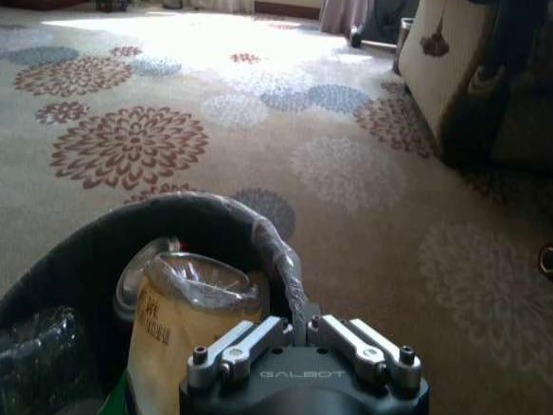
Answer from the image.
**Going by depth from the camera, is the yellowish packet located at 194,314 the nearer one relative to the spot at pixel 288,56? (yes/no)**
Yes.

**Farther one, the spot at pixel 78,179 or the spot at pixel 437,178?**
spot at pixel 437,178

**Check if the spot at pixel 345,98 is closer to camera than the spot at pixel 201,181. (yes/no)**
No.

